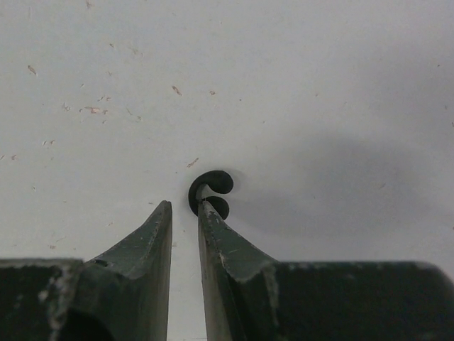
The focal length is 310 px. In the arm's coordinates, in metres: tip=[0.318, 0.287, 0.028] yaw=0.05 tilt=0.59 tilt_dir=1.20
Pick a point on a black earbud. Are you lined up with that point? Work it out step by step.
Black earbud: at (215, 179)
Where the gripper would land: (177, 194)
Offset right in the image ≈ 0.020 m
Offset up in the image ≈ 0.008 m
Image right, in the arm's axes = (cos(yaw), sin(yaw)) = (cos(0.05), sin(0.05)) = (0.999, 0.050)
Image up, in the arm's axes = (-sin(yaw), cos(yaw)) = (-0.050, 0.999)
Move = offset right × image right + offset up × image up = 0.020 × (0.999, 0.050) + 0.008 × (-0.050, 0.999) = (0.020, 0.009) m
New position = tip + move = (0.318, 0.287) + (0.020, 0.009) = (0.338, 0.296) m
Distance to move = √(0.020² + 0.009²) = 0.022 m
Lined up (within 0.02 m)? 0.022 ≥ 0.02, so no
